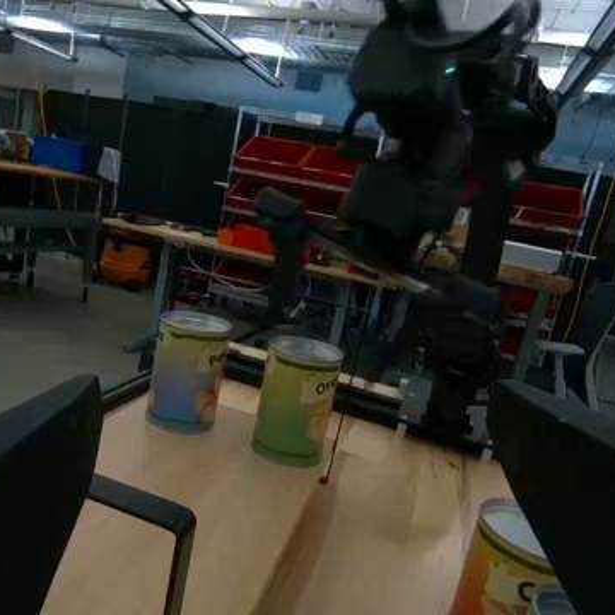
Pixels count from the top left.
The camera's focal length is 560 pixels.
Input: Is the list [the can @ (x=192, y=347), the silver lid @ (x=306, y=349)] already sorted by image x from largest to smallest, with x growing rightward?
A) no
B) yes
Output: A
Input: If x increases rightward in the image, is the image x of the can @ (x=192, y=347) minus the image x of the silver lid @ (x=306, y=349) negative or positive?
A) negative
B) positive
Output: A
